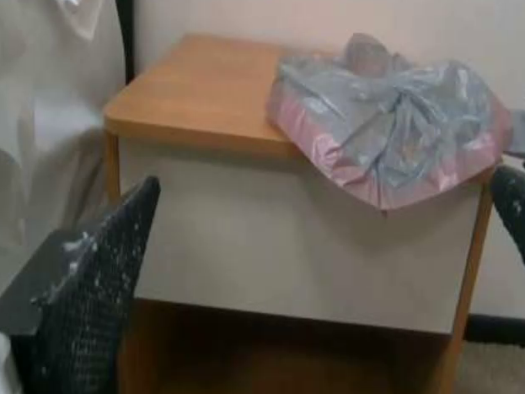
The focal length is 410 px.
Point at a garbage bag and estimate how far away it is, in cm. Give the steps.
Location: (398, 130)
Opposite edges: (271, 92), (499, 158)
Size in pixels = √((499 − 271)² + (158 − 92)²) = 237 px
Physical size ≈ 22.2 cm
Depth = focal length × physical size / size in pixels = 410 × 22.2 / 237 = 38.4 cm
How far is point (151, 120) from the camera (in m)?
0.40
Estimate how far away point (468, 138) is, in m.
0.39
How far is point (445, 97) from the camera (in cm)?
41.8
